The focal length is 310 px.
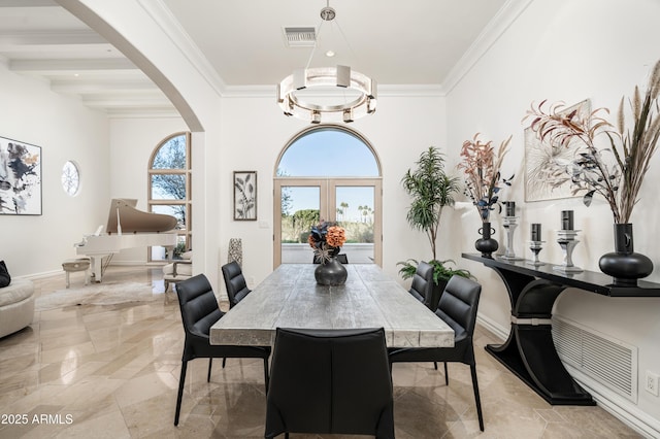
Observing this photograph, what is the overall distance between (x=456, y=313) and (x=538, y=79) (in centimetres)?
230

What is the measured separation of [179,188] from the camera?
845 cm

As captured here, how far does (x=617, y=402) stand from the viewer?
6.77 feet

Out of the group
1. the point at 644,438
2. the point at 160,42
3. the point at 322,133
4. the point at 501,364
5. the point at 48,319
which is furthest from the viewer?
the point at 322,133

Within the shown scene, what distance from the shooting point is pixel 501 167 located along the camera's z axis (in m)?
3.45

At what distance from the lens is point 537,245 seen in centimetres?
253

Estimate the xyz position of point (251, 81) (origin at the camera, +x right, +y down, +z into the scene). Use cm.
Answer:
(-124, -217, 496)

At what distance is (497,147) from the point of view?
11.6 ft

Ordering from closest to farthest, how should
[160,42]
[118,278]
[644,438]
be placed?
[644,438] < [160,42] < [118,278]

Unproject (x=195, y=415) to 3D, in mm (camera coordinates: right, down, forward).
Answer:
(-885, 1291, 2070)

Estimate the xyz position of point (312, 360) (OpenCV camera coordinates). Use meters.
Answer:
(-0.07, 0.57, 1.29)

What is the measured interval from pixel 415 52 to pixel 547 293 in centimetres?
323

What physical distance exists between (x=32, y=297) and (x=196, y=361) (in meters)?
2.39

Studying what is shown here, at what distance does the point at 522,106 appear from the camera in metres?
3.10

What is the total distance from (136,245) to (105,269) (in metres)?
2.35

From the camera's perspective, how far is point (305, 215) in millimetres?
5328

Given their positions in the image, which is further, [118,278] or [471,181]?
[118,278]

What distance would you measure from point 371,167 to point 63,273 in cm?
710

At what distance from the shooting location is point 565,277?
1.98 metres

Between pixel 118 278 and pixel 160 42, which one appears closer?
pixel 160 42

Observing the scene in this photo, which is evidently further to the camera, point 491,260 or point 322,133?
point 322,133

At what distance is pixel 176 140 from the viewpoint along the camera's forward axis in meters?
8.43

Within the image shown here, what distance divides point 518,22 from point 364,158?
2726 mm
